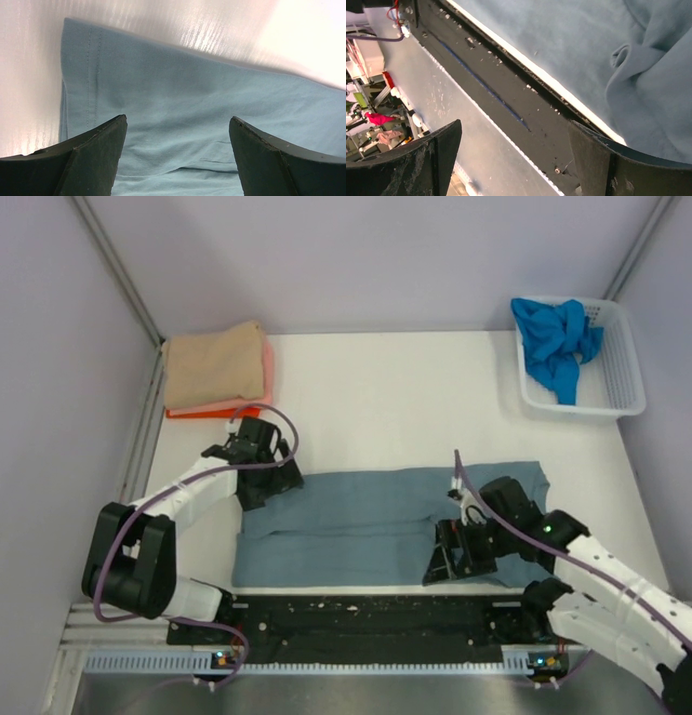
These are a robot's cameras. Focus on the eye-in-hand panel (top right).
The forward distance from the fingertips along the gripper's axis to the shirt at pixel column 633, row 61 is 2.4 cm.
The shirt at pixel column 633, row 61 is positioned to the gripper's right.
